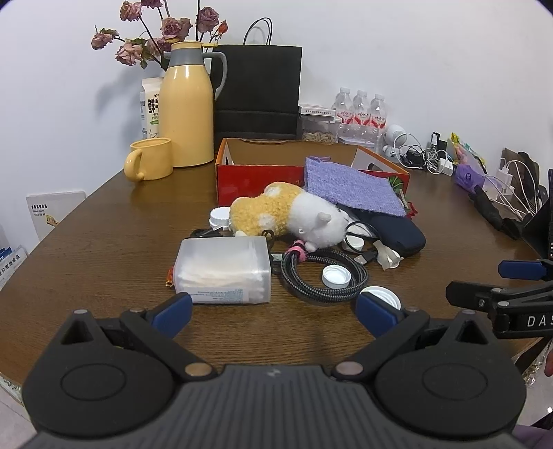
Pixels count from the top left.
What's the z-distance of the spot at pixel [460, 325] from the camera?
Estimated at 2.8 inches.

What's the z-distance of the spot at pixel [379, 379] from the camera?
Estimated at 2.1 inches.

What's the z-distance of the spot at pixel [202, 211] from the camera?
Estimated at 15.2 inches.

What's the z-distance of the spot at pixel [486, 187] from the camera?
Estimated at 21.7 inches.

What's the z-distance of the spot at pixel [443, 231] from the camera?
Estimated at 14.9 inches.

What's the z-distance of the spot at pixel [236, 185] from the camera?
Estimated at 14.7 inches.

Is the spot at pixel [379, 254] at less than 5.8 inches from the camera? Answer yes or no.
no

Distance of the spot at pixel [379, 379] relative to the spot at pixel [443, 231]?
My estimate is 16.7 inches.

